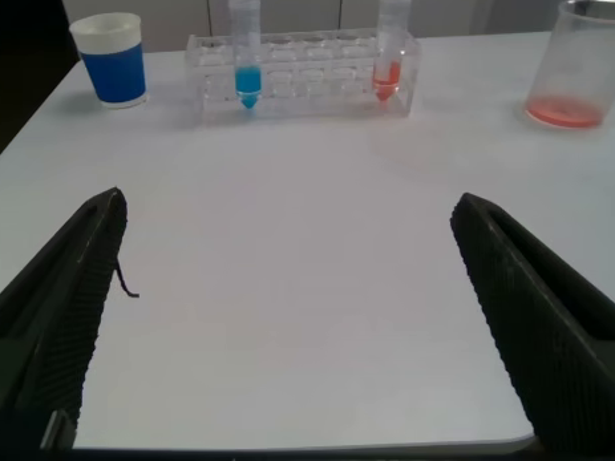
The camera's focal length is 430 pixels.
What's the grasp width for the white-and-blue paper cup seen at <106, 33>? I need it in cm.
6.5
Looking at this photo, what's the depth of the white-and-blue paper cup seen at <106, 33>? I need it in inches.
17.7
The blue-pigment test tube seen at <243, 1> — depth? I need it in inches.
16.3
